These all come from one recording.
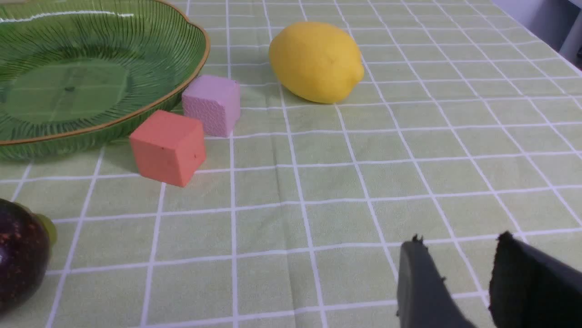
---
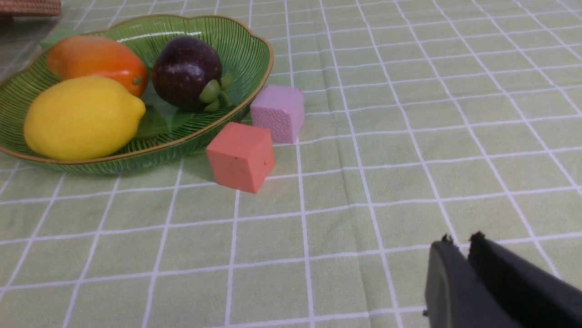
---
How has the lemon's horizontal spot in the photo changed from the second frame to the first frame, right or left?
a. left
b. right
b. right
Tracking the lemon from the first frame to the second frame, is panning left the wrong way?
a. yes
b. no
b. no
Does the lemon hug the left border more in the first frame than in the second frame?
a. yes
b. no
b. no
